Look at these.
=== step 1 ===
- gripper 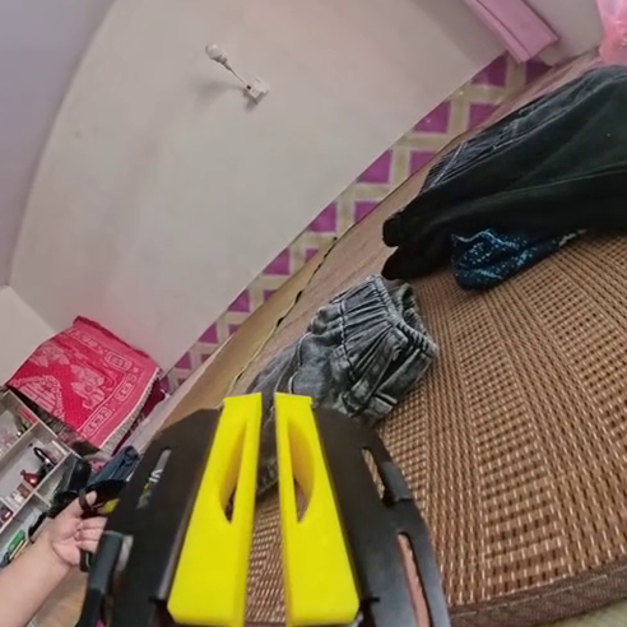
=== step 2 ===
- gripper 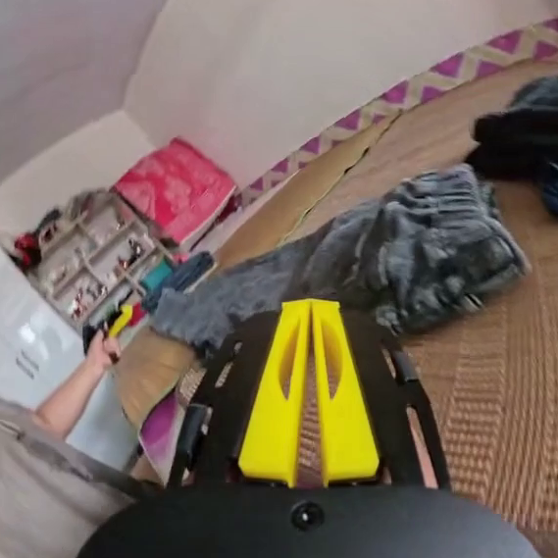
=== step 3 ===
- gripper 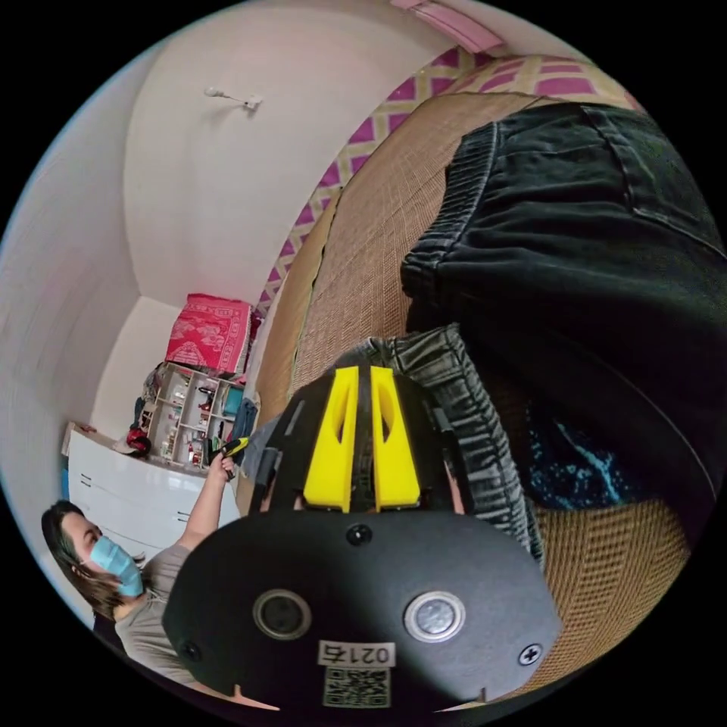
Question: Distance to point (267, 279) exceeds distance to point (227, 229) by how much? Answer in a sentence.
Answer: In this image, point (267, 279) is behind point (227, 229) by roughly 0.74 metres.

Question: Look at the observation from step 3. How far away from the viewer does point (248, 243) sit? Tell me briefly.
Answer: The photo places point (248, 243) at a depth of 2.02 metres.

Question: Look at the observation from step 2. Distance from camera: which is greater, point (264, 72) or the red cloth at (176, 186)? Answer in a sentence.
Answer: Comparing the red cloth at (176, 186) and point (264, 72), the more distant object is the red cloth at (176, 186).

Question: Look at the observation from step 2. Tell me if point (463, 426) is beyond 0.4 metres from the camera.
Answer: no

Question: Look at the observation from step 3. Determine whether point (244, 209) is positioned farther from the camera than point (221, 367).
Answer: no

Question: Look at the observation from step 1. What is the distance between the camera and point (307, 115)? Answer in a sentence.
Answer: From where the picture was taken, point (307, 115) is about 2.23 metres away.

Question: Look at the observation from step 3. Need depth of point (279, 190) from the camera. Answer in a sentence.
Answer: From where the picture was taken, point (279, 190) is about 1.49 metres away.

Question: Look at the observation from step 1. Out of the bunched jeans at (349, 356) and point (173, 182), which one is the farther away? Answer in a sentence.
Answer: Of the bunched jeans at (349, 356) and point (173, 182), the one farther from the camera is point (173, 182).

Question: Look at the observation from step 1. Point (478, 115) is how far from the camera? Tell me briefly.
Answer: Looking through the camera, point (478, 115) is about 1.88 metres away.

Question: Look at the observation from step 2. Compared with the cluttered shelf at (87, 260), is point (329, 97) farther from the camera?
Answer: no

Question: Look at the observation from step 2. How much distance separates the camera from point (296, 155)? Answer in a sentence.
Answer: Relative to the camera, point (296, 155) sits at a depth of 2.75 metres.

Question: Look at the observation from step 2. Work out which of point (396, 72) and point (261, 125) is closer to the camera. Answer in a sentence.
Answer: In the depth comparison of point (396, 72) and point (261, 125), the closer one is point (396, 72).

